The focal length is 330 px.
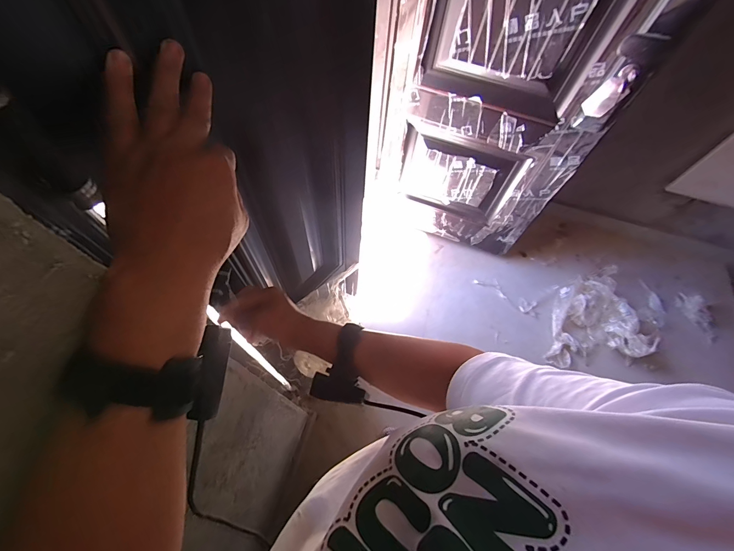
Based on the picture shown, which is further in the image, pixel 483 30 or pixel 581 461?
pixel 483 30

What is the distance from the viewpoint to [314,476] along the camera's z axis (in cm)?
124.9

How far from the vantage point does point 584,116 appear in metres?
1.00

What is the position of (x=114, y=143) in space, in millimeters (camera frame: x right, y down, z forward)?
(-164, -86, 216)

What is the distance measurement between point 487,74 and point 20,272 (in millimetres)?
1199

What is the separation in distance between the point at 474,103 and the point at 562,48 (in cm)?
27.7

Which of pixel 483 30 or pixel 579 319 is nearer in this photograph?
pixel 483 30

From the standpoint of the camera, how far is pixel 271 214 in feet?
1.54

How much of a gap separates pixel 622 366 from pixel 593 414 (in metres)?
1.75

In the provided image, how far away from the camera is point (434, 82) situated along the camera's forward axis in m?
1.12

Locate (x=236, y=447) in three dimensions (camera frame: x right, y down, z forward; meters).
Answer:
(-0.223, 0.293, 0.564)

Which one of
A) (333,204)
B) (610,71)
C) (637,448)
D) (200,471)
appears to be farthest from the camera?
(610,71)

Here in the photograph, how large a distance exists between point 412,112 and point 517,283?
1096 millimetres

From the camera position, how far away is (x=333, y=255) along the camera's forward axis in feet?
2.42

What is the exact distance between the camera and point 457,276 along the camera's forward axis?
5.631 ft

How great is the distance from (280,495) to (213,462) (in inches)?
30.06

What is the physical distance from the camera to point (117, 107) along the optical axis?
217 mm

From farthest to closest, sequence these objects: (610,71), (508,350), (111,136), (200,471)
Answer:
(508,350), (610,71), (200,471), (111,136)

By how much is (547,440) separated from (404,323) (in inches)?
59.70

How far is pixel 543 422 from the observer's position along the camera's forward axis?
0.700 feet

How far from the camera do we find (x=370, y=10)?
36.4cm

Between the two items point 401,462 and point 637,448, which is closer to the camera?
point 637,448

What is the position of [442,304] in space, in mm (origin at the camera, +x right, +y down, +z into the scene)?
(388, 150, 1696)
